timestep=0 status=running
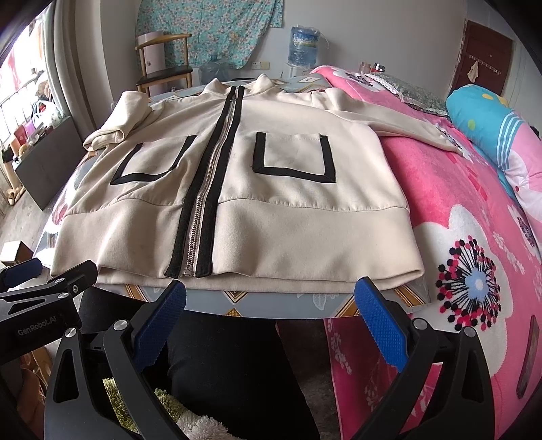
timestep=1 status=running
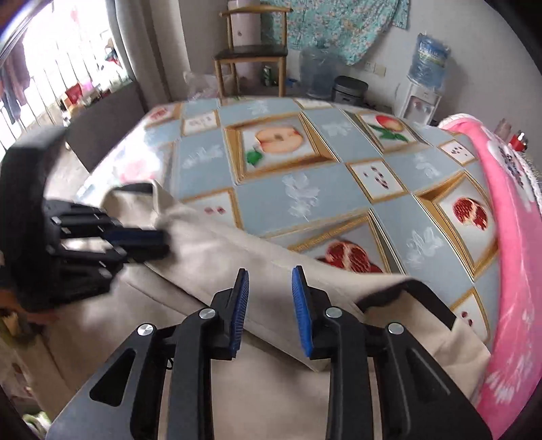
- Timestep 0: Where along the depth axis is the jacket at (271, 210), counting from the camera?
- 9.0 inches
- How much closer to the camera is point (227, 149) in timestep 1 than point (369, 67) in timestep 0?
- 23.6 inches
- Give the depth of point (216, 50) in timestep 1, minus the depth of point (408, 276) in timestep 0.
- 38.9 inches
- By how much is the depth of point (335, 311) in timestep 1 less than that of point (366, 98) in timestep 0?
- 15.9 inches
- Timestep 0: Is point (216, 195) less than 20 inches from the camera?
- yes
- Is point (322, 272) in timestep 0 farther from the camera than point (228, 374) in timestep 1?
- yes
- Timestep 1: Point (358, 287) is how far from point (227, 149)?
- 9.2 inches
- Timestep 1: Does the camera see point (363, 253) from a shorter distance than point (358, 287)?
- no
